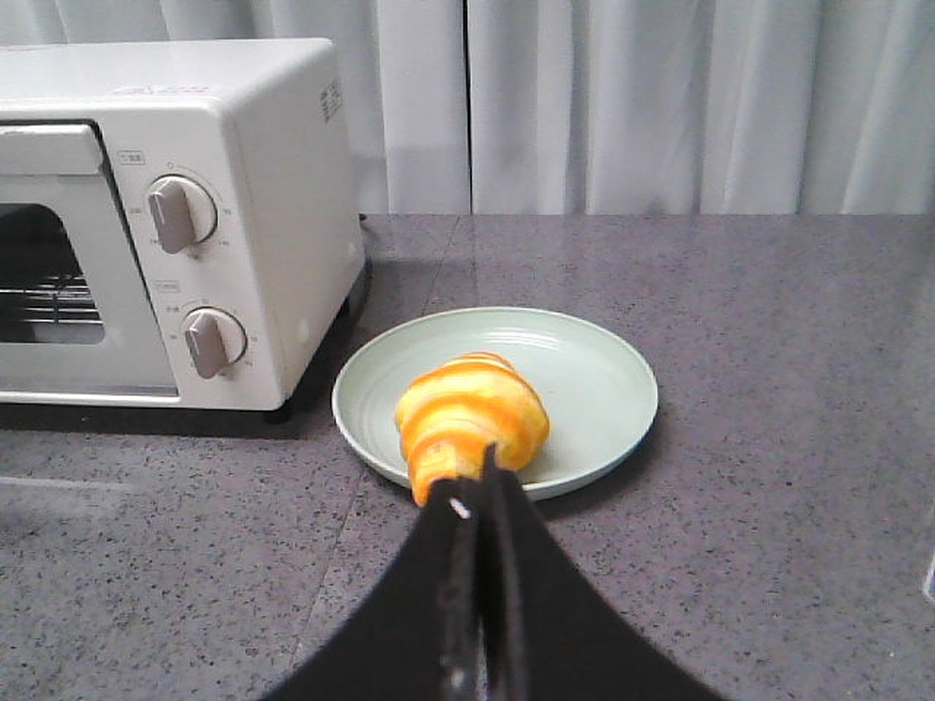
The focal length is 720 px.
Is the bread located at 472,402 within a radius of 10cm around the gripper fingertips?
No

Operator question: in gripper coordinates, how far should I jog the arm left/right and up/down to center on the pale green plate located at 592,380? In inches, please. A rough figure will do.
Right: 3in, down: 5in

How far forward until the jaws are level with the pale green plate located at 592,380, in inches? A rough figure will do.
Roughly 13in

